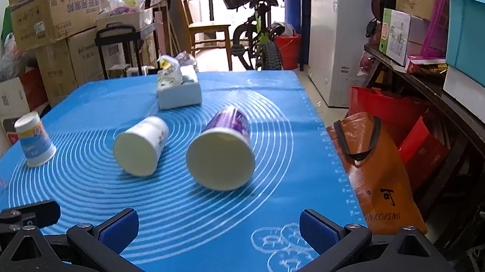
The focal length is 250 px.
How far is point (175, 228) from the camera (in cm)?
26.4
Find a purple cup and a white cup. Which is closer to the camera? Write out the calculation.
Purple cup: pixel (223, 150), depth: about 28.1 cm
White cup: pixel (142, 145), depth: about 31.3 cm
Depths: 28.1 < 31.3
Closer: purple cup
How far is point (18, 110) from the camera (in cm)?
92.3
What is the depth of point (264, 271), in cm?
21.7
